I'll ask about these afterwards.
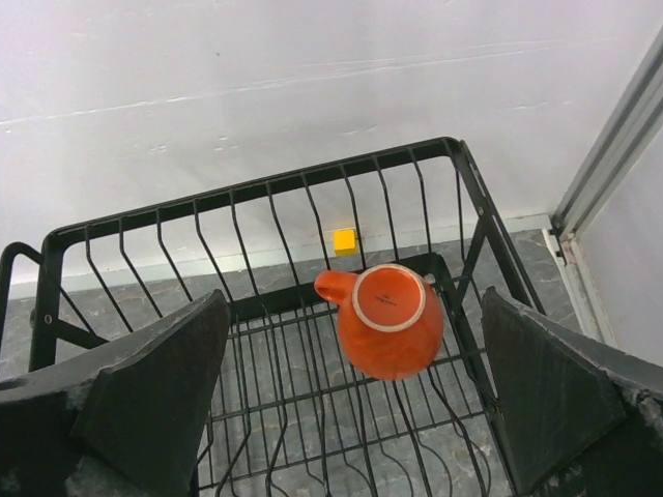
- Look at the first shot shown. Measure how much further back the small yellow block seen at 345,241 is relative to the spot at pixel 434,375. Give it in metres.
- The small yellow block seen at 345,241 is farther by 0.101 m.
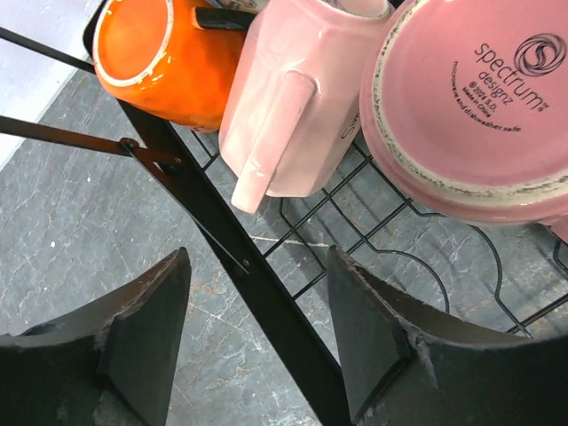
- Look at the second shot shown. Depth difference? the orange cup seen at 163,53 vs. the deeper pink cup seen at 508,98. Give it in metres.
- 0.104 m farther.
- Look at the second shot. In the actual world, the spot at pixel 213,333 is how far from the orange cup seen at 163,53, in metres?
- About 0.226 m, straight-line.
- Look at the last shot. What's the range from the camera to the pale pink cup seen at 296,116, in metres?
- Somewhere near 0.186 m.
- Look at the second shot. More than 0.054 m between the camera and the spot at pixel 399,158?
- yes
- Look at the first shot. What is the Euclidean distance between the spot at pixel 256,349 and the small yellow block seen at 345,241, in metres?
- 0.159 m
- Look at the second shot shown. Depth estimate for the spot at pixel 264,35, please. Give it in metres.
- That's 0.188 m.
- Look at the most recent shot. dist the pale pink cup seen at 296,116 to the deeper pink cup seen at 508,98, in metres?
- I'd say 0.093 m.
